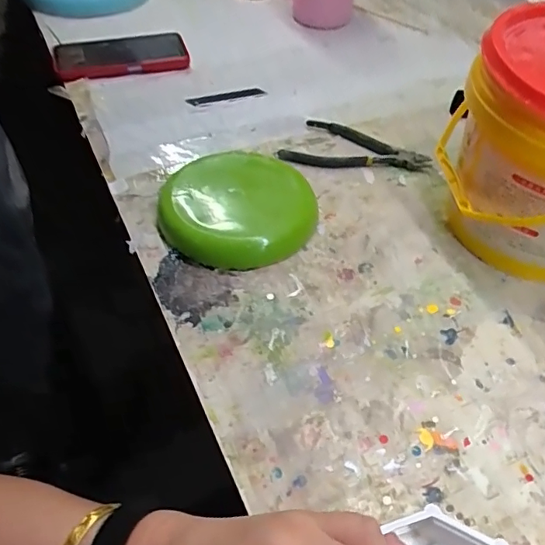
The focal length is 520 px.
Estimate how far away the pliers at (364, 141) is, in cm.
59.4
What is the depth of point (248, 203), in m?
0.490
